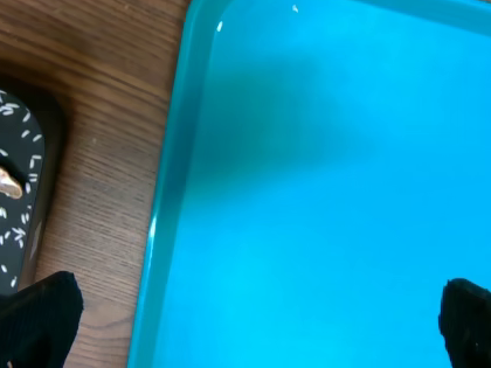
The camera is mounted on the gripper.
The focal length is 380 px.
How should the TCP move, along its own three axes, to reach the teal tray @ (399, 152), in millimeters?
Right: 86 mm, down: 29 mm, forward: 146 mm

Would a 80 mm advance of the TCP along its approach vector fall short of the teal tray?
Yes

